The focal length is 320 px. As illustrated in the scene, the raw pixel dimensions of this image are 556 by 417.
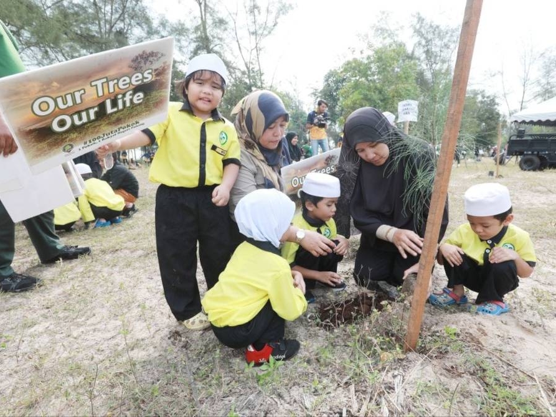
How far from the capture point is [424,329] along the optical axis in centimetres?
171

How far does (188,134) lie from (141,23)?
18699 mm

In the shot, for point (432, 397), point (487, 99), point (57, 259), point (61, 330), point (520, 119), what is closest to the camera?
point (432, 397)

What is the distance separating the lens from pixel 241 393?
140 centimetres

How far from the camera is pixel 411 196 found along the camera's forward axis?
208 centimetres

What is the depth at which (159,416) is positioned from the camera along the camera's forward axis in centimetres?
127

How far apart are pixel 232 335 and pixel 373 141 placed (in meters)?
1.33

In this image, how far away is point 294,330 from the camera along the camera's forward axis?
73.8 inches

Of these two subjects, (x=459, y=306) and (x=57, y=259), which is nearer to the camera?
(x=459, y=306)

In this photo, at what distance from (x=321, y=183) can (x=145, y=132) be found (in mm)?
1106

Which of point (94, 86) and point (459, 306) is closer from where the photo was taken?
point (94, 86)

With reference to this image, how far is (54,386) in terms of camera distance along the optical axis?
1454 millimetres

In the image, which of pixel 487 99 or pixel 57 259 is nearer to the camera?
pixel 487 99

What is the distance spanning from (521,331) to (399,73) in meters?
1.84

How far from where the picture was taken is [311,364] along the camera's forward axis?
1561 mm

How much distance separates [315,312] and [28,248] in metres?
3.51

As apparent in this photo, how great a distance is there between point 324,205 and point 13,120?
1.66 meters

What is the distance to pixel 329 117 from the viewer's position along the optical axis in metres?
9.12

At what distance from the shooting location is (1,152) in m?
1.80

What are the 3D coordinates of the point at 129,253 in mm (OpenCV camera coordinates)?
(-1609, 486, 3392)

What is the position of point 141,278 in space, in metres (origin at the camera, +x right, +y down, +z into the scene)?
(-1.19, 0.61, 2.74)

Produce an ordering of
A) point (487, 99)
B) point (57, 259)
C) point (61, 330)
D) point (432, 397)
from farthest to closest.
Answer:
1. point (57, 259)
2. point (61, 330)
3. point (487, 99)
4. point (432, 397)

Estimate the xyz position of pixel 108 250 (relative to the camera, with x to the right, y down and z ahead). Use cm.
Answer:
(-187, 46, 347)
